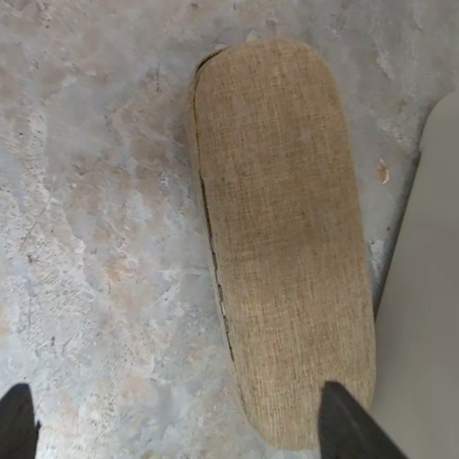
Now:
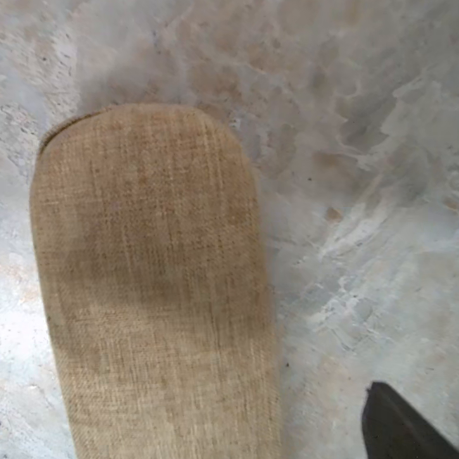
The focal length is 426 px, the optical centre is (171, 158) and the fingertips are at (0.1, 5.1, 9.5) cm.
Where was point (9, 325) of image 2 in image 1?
out of view
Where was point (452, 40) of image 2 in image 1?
[298, 125]
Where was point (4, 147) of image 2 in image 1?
out of view
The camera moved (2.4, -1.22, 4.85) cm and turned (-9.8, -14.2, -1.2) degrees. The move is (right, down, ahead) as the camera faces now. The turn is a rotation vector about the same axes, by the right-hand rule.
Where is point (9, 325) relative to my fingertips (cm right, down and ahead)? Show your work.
Same point in image 1: out of view, so can't triangulate
Depth ≈ 15.3 cm
Right of the camera ≈ -5.8 cm
Down from the camera ≈ 5.6 cm
Offset = (right, down, depth) - fingertips = (-5.8, 5.6, 15.3) - (0.1, 5.1, 9.5) = (-5.9, 0.5, 5.8) cm
Would the fingertips close on that exact spot? no
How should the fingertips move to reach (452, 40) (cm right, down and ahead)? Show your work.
Same point in image 1: (298, 125)
Lens distortion: small
Corrected for the turn = (298, 125) rotated by (9.8, 14.2, 1.2) degrees = (433, 45)
Disparity in x = 433 - 452 = -19 px
Pixels from centre = 433 - 171 = 262 px
Depth = (focal length * move right - pixels from centre * move ahead) / disparity = (426 * 2.4 - 262 * 4.85) / (-19) = (1022.4 - 1270.7) / (-19) = -248.3 / (-19) = 13.1 cm
Right of the camera ≈ 8.7 cm
Down from the camera ≈ -3.4 cm
Offset = (right, down, depth) - fingertips = (8.7, -3.4, 13.1) - (0.1, 5.1, 9.5) = (8.6, -8.5, 3.6) cm
Would the fingertips close on that exact spot? no
